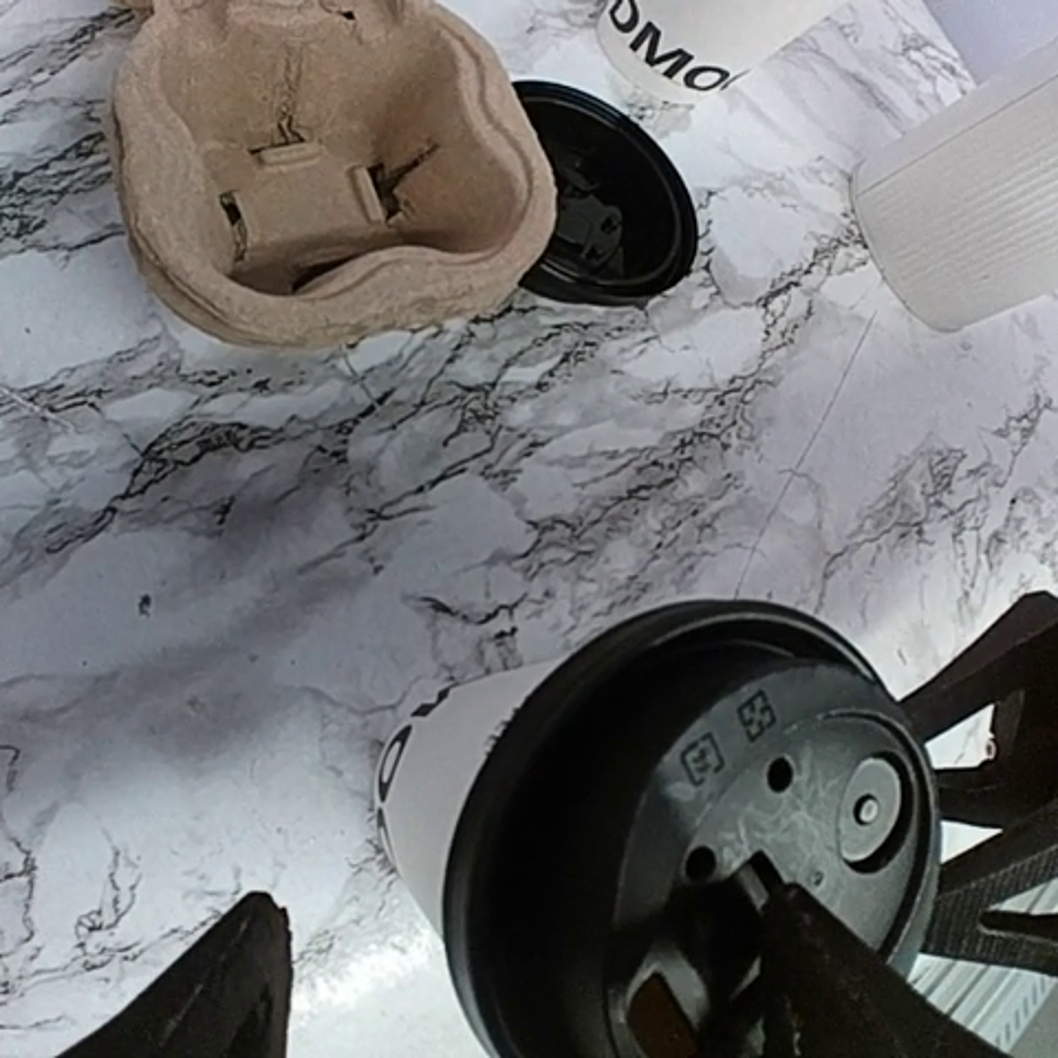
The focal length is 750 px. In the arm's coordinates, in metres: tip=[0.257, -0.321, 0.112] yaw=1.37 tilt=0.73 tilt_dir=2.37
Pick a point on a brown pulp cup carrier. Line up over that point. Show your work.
Brown pulp cup carrier: pixel (333, 170)
Where the gripper would land: (523, 931)
Error right in the picture ~ -0.016 m
Error up in the picture ~ 0.176 m
Picture right, in the arm's axes = (cos(yaw), sin(yaw)) = (cos(1.37), sin(1.37)) = (0.199, 0.980)
Picture up, in the arm's axes = (-sin(yaw), cos(yaw)) = (-0.980, 0.199)
Move = error right * picture right + error up * picture up = -0.016 * (0.199, 0.980) + 0.176 * (-0.980, 0.199) = (-0.176, 0.019) m
Target = tip + move = (0.257, -0.321) + (-0.176, 0.019) = (0.081, -0.302) m
Distance to move = sqrt((-0.176)**2 + 0.019**2) = 0.177 m
Already lined up (within 0.02 m)? 0.177 >= 0.02, so no
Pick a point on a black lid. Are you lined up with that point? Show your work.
Black lid: pixel (622, 243)
Where the gripper would land: (523, 931)
Error right in the picture ~ 0.090 m
Error up in the picture ~ 0.182 m
Picture right, in the arm's axes = (cos(yaw), sin(yaw)) = (cos(1.37), sin(1.37)) = (0.199, 0.980)
Picture up, in the arm's axes = (-sin(yaw), cos(yaw)) = (-0.980, 0.199)
Move = error right * picture right + error up * picture up = 0.090 * (0.199, 0.980) + 0.182 * (-0.980, 0.199) = (-0.160, 0.124) m
Target = tip + move = (0.257, -0.321) + (-0.160, 0.124) = (0.097, -0.197) m
Distance to move = sqrt((-0.160)**2 + 0.124**2) = 0.202 m
Lined up (within 0.02 m)? 0.202 >= 0.02, so no
